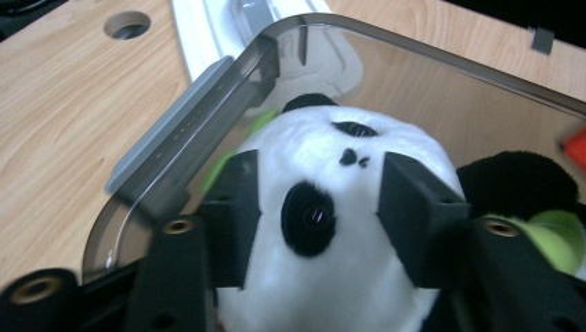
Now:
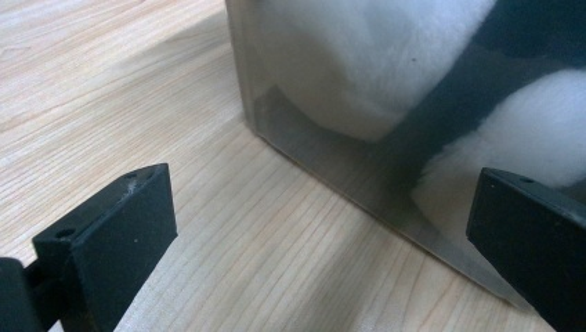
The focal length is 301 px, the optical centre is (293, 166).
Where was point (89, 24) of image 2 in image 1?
[56, 208]
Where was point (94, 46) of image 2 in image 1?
[67, 238]
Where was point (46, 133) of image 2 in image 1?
out of view
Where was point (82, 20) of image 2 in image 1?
[48, 204]
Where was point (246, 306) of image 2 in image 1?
out of view
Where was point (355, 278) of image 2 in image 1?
out of view
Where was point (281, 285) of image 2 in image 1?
out of view
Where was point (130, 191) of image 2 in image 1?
on the gripper
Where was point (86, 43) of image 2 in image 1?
[58, 237]
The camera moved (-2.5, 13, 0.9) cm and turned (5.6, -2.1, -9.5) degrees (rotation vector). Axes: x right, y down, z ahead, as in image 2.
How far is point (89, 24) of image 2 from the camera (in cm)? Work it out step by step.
Match in image 1: (56, 208)
Lens distortion: small
With the camera's turn undone = (56, 208) rotated by (-5.6, 2.1, 9.5) degrees = (65, 198)
Parallax in y = 198 − 24 = 174 px
Pixels from centre = 198 − 166 = 32 px
Depth = (focal length × move down − pixels from centre × move ahead) / parallax = (301 × 13 − 32 × 0.9) / 174 = (3913 − 28.8) / 174 = 3884.2 / 174 = 22.3 cm
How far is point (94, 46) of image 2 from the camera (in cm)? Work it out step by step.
Match in image 1: (67, 238)
Lens distortion: small
With the camera's turn undone = (67, 238) rotated by (-5.6, 2.1, 9.5) degrees = (68, 230)
Parallax in y = 230 − 46 = 184 px
Pixels from centre = 230 − 166 = 64 px
Depth = (focal length × move down − pixels from centre × move ahead) / parallax = (301 × 13 − 64 × 0.9) / 184 = (3913 − 57.6) / 184 = 3855.4 / 184 = 21.0 cm
